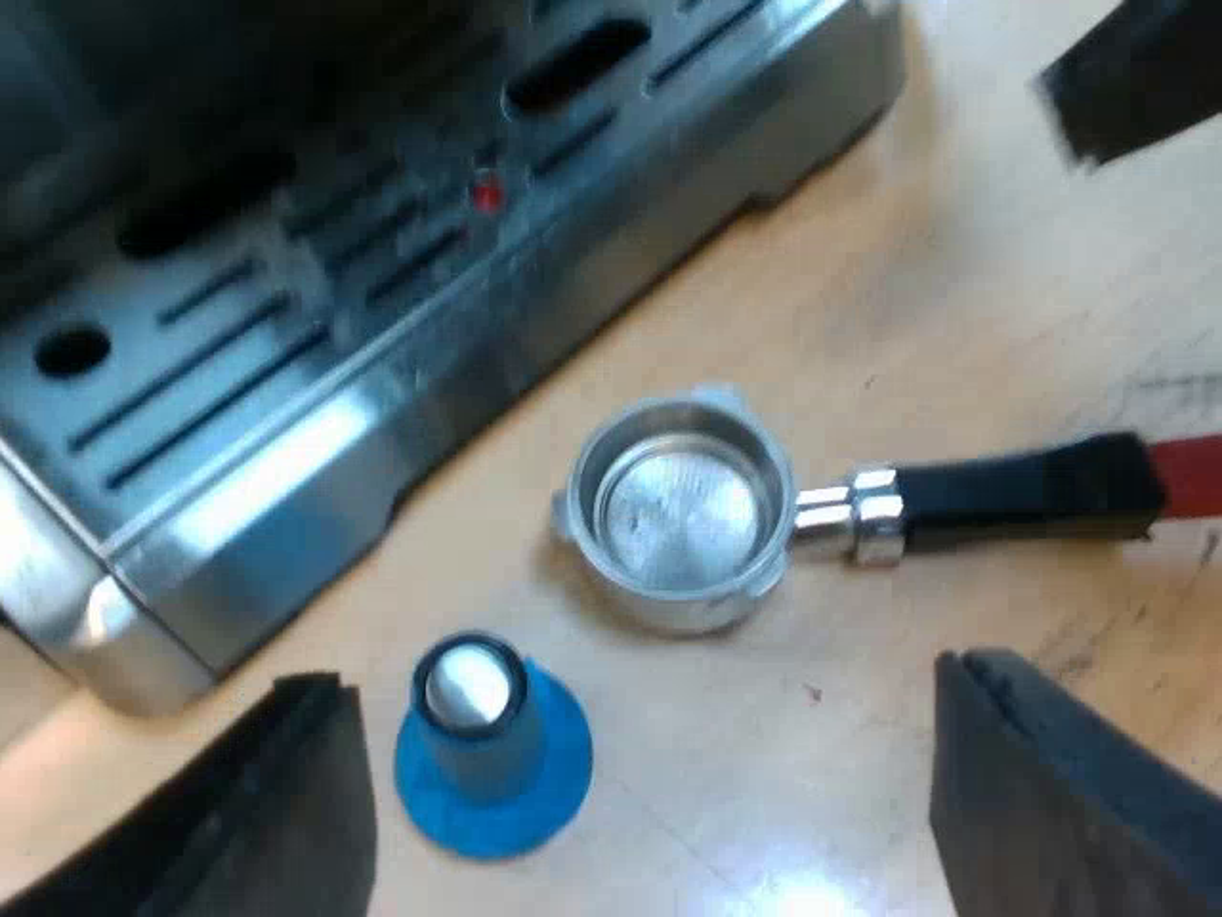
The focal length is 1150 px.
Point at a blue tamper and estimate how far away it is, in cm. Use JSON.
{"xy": [491, 746], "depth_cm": 24.2}
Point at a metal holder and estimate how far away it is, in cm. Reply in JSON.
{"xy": [682, 512], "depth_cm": 31.6}
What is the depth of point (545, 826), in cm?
28.4
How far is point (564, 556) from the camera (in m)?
0.33
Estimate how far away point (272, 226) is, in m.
0.32
